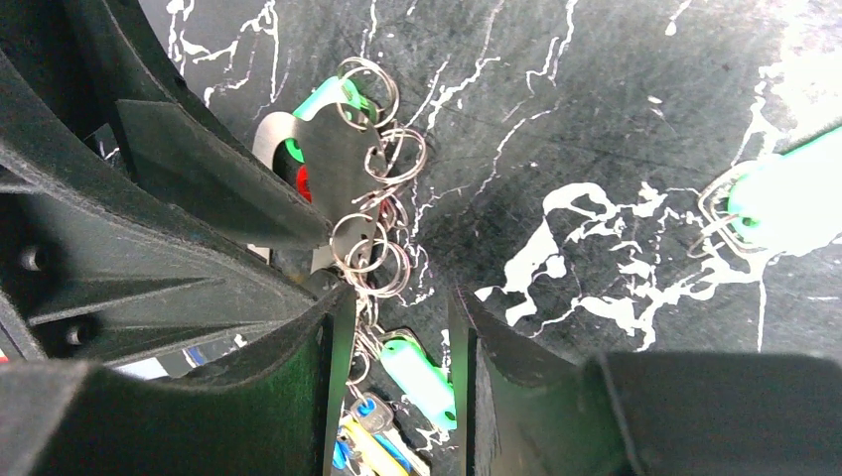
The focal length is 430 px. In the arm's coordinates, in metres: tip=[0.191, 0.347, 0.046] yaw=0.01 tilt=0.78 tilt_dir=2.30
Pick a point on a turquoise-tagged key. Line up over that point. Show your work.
Turquoise-tagged key: at (419, 377)
Spot straight below the gripper: (442, 266)
Offset right in the picture ≈ -0.011 m
Offset up in the picture ≈ -0.055 m
Picture right, in the arm's axes = (cos(yaw), sin(yaw)) = (cos(0.01), sin(0.01)) = (1.000, 0.010)
Picture up, in the arm's axes = (-sin(yaw), cos(yaw)) = (-0.010, 1.000)
Move = offset right * picture right + offset up * picture up = -0.011 * (1.000, 0.010) + (-0.055) * (-0.010, 1.000) = (-0.010, -0.055) m
New position = tip + move = (0.191, 0.347) + (-0.010, -0.055) = (0.181, 0.292) m
Distance to move = sqrt((-0.010)^2 + (-0.055)^2) = 0.056 m
Lined up already (within 0.02 m)? 0.056 >= 0.02, so no
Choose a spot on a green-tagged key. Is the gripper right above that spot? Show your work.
Green-tagged key: at (335, 91)
Spot straight below the gripper: (442, 266)
Offset right in the picture ≈ -0.045 m
Offset up in the picture ≈ 0.067 m
Picture right, in the arm's axes = (cos(yaw), sin(yaw)) = (cos(0.01), sin(0.01)) = (1.000, 0.010)
Picture up, in the arm's axes = (-sin(yaw), cos(yaw)) = (-0.010, 1.000)
Move = offset right * picture right + offset up * picture up = -0.045 * (1.000, 0.010) + 0.067 * (-0.010, 1.000) = (-0.046, 0.067) m
New position = tip + move = (0.191, 0.347) + (-0.046, 0.067) = (0.145, 0.414) m
Distance to move = sqrt((-0.046)^2 + 0.067^2) = 0.081 m
Lined up (within 0.02 m)? 0.081 >= 0.02, so no
